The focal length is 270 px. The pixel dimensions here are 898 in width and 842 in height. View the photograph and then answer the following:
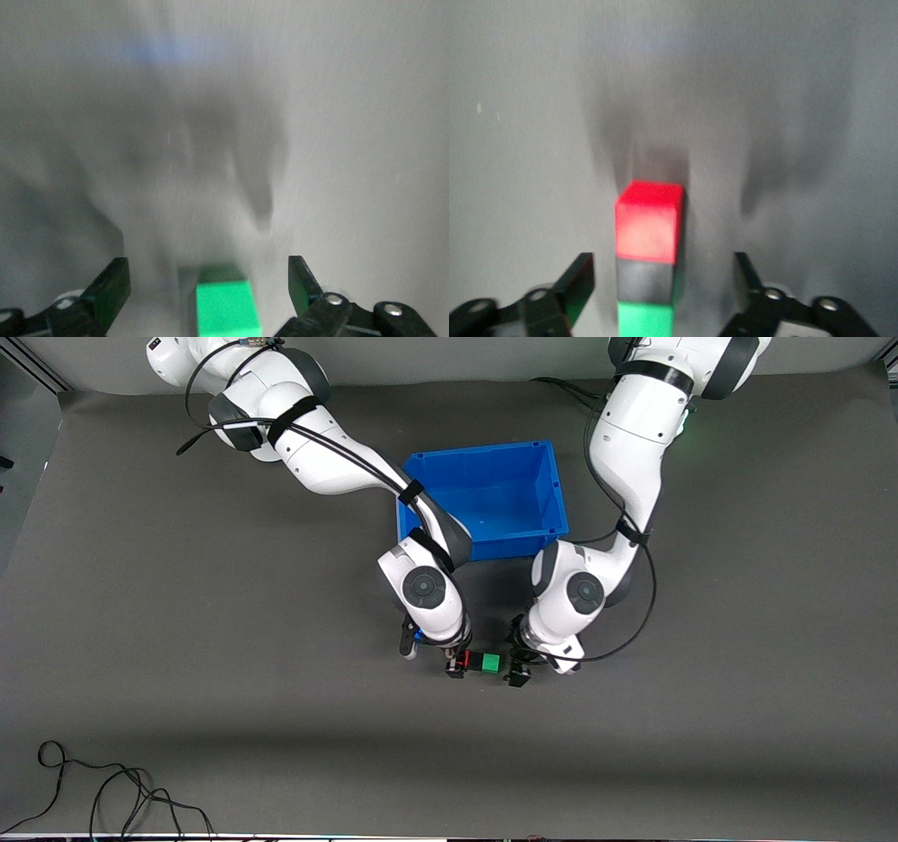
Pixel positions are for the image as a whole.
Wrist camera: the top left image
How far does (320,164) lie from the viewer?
149 millimetres

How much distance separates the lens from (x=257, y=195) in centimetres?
15.1

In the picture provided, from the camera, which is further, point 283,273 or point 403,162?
point 283,273

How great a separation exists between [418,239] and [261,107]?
14.8 centimetres

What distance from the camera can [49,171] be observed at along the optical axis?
12.8 cm

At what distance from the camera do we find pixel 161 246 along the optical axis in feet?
0.509

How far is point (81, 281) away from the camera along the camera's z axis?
6.15 inches

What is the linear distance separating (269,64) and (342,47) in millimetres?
35

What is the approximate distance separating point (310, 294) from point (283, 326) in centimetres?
3.4

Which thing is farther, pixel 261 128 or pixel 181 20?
pixel 261 128

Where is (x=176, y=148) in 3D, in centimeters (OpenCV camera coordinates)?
(-2.4, -1.1, 13.3)

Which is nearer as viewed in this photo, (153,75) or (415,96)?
(153,75)

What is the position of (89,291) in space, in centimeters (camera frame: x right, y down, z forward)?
(-6.0, 5.2, 11.7)

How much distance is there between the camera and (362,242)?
0.583 feet

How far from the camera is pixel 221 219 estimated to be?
15.4 cm

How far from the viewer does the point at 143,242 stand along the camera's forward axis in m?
0.152

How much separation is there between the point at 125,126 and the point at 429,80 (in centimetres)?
15.3
